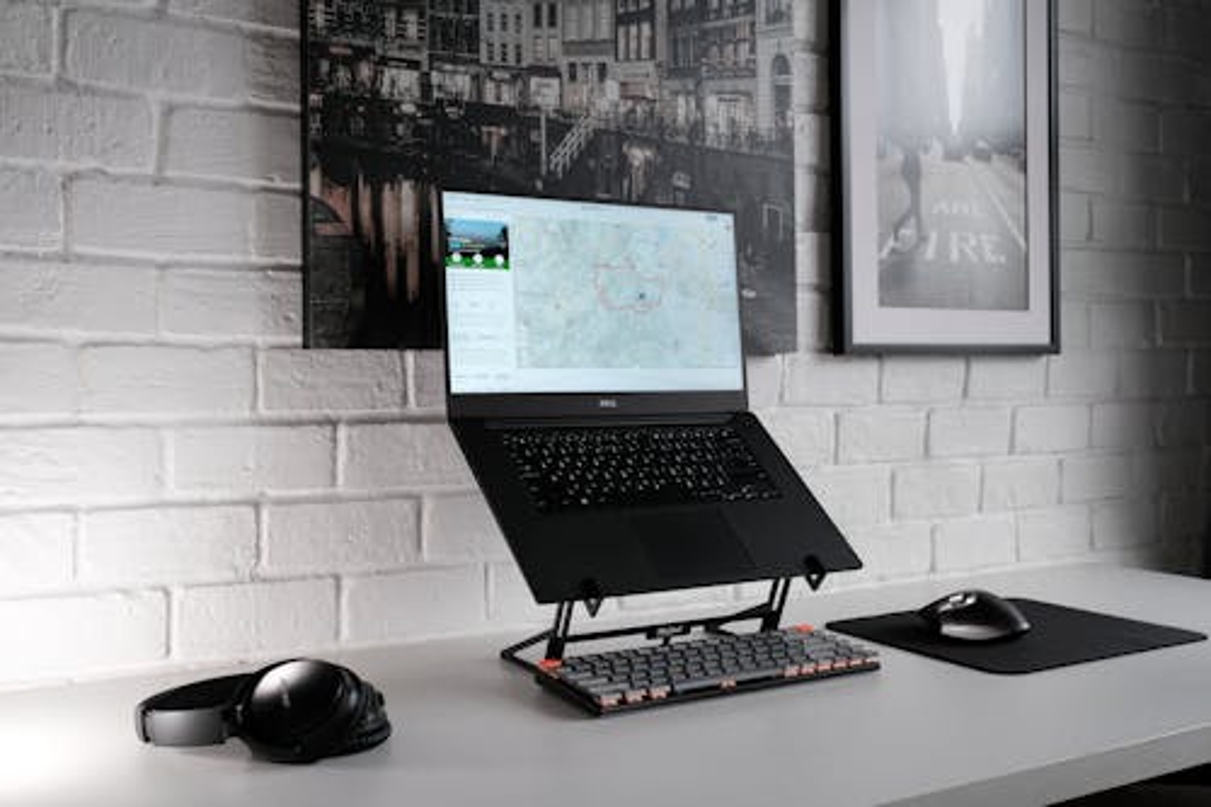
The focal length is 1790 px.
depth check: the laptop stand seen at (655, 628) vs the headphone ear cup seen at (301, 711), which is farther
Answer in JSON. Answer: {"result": "laptop stand"}
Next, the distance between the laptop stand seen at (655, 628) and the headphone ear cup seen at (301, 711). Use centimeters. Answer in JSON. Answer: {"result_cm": 39.2}
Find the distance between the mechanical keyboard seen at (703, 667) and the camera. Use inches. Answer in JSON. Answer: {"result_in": 57.9}
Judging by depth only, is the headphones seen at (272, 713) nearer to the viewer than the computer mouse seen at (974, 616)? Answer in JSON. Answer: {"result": true}
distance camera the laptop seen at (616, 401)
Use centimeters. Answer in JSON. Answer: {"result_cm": 167.2}
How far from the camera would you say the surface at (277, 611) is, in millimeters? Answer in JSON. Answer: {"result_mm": 1659}
